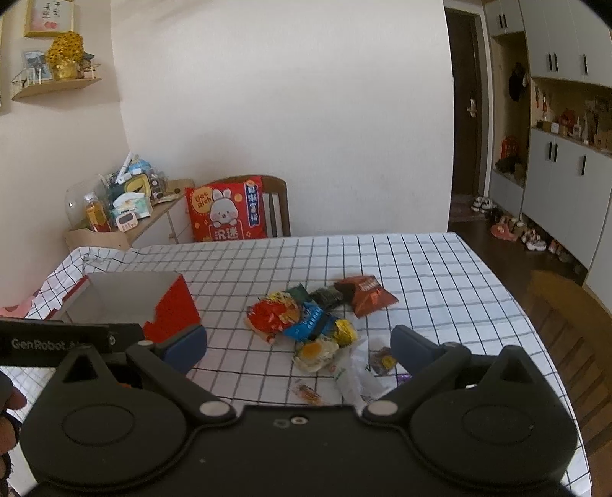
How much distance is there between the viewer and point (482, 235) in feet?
6.793

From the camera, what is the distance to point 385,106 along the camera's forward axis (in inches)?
41.94

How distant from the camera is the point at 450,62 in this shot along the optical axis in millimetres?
906

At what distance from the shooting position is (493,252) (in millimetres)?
1837

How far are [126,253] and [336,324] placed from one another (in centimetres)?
70.3

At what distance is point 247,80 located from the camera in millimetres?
1039

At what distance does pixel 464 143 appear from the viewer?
8.059 ft

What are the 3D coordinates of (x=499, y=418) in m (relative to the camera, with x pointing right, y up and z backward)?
(0.045, -0.035, -0.045)

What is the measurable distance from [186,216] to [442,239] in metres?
1.043

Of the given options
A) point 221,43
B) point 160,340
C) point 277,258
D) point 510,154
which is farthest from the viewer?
point 510,154

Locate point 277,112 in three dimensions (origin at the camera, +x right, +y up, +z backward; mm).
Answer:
(-98, 645, -1117)

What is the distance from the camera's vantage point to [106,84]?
0.938 metres

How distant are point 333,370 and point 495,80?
3.116m

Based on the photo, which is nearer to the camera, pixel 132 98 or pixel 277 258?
pixel 277 258

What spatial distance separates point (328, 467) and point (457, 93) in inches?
126.22

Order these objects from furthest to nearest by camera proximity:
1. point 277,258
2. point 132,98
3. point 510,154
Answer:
point 510,154 > point 132,98 > point 277,258

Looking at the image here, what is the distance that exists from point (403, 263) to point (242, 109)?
97.7 cm

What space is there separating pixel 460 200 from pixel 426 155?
181.5 centimetres

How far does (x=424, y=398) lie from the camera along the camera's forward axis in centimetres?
6.1

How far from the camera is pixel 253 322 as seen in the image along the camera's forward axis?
41.2 cm

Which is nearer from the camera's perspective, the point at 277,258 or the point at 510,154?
the point at 277,258

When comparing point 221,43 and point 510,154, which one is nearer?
point 221,43

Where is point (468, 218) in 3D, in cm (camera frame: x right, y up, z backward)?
(159.4, 40.2, -233.8)
